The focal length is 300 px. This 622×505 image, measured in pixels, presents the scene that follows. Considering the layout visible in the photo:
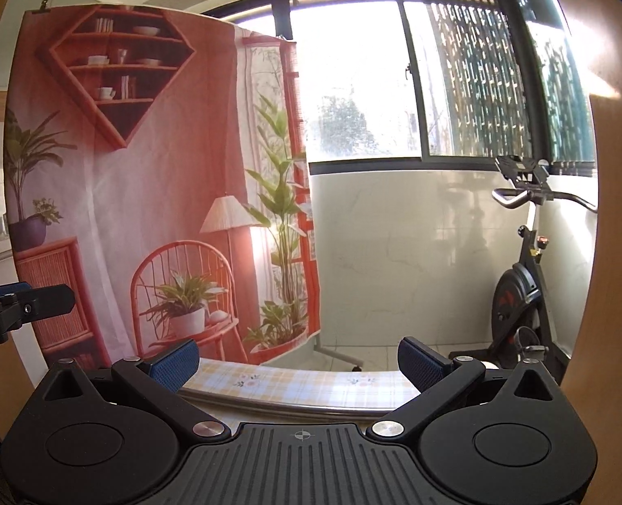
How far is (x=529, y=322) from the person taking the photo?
3.243ft

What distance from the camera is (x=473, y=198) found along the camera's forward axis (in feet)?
4.738

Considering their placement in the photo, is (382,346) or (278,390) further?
(382,346)

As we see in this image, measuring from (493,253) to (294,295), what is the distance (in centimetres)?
110.3

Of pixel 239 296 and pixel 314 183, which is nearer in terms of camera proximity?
pixel 239 296

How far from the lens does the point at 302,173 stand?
1384 mm

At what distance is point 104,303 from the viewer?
0.760 m

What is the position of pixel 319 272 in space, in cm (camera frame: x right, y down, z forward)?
(4.4, 11.0, 164.6)

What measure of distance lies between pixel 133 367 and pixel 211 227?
1021 millimetres

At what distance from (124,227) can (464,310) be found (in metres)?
1.665

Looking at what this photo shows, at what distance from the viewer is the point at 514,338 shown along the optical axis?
802 millimetres

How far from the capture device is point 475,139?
1534 millimetres

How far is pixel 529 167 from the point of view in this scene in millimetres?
1067

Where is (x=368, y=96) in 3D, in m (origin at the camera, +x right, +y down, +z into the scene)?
(0.327, -0.876, 1.531)

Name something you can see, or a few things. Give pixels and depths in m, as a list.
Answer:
- metal pole (297, 408): 0.553 m
- worktop (313, 385): 0.670 m

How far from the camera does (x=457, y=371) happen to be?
8.0 cm

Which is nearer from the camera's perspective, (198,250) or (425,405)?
(425,405)

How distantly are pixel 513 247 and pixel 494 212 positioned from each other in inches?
9.05
